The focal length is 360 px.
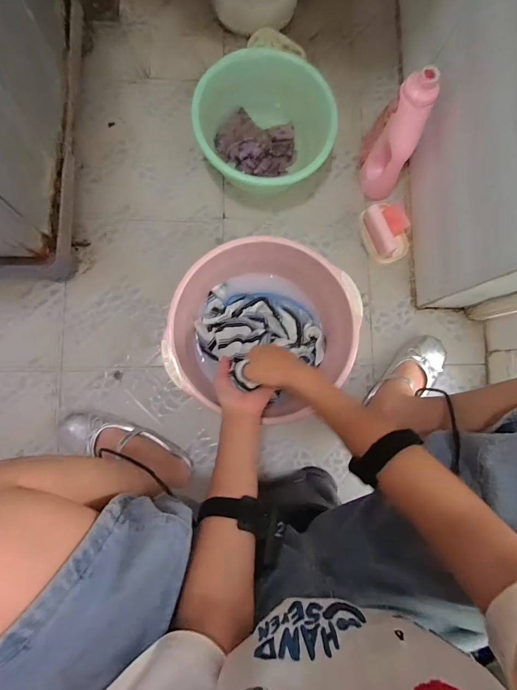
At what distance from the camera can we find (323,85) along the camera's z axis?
2.142ft

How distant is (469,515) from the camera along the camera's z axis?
11.60 inches

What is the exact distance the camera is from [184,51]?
76.3cm

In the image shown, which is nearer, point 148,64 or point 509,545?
point 509,545

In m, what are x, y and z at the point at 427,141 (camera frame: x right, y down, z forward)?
(0.328, -0.395, 0.690)

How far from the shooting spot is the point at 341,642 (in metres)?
0.262

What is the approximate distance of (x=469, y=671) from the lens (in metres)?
0.213

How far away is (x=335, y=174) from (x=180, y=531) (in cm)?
74.2

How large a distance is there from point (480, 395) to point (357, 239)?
431mm

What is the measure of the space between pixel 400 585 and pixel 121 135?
88.6 centimetres

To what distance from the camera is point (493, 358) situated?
73.7 centimetres

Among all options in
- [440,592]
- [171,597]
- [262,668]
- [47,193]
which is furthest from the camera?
[47,193]

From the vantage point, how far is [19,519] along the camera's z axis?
0.272 metres

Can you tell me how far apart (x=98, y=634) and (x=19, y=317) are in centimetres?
59.3

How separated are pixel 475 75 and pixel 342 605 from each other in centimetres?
73.6

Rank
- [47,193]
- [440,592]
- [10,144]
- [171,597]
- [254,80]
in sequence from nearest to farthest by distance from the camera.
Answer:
1. [171,597]
2. [440,592]
3. [10,144]
4. [47,193]
5. [254,80]

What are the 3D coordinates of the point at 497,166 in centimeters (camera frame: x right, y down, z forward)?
(35.0, -26.1, 52.0)

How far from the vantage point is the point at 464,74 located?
0.579 metres

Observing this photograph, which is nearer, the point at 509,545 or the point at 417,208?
the point at 509,545

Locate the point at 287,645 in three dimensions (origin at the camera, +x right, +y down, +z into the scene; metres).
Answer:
(0.022, 0.222, 0.262)

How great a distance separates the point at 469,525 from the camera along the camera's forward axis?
29.0 cm

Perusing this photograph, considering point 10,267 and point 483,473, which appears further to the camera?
point 10,267

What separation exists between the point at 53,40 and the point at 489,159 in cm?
71.9
